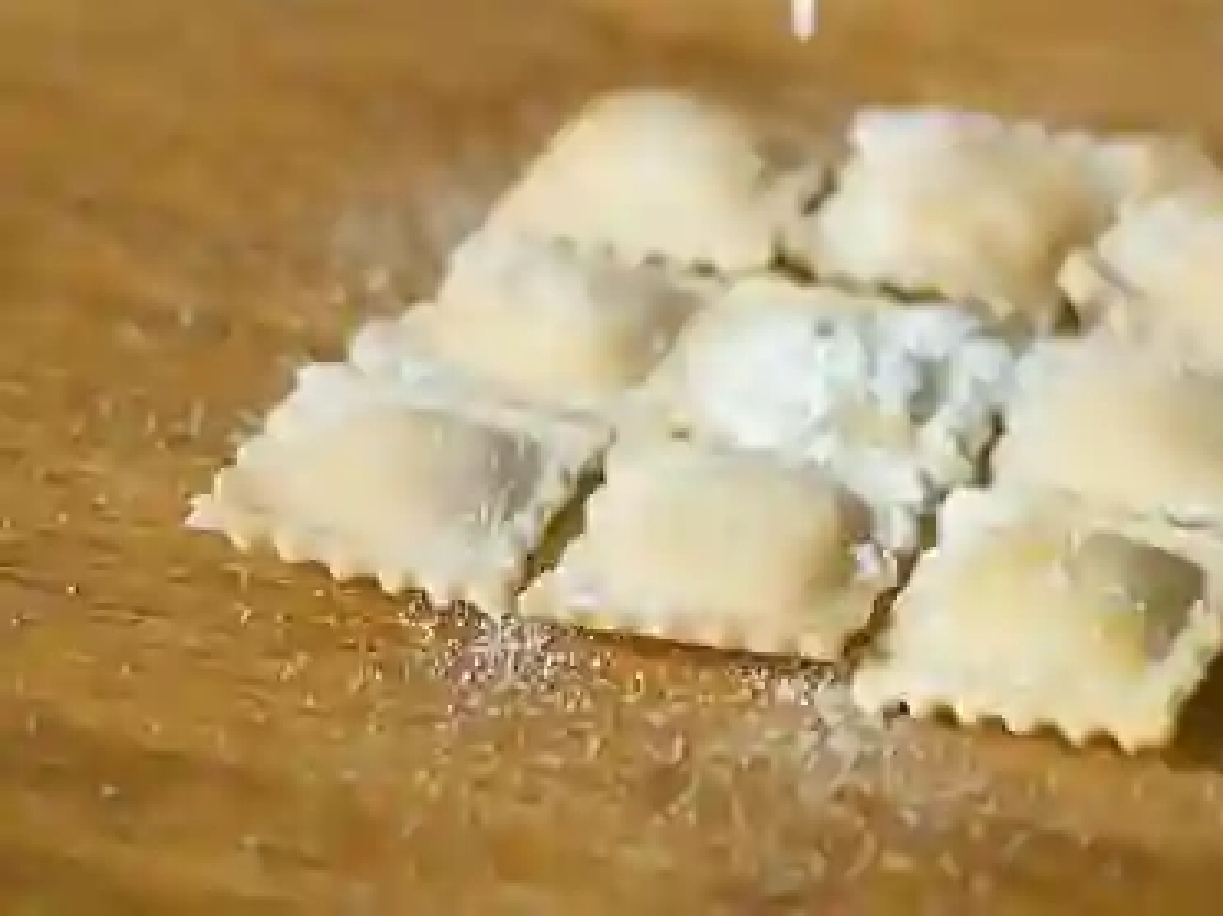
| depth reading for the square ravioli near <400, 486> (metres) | 0.568 |
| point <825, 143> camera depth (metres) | 0.636 |
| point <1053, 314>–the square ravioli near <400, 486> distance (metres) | 0.080 |
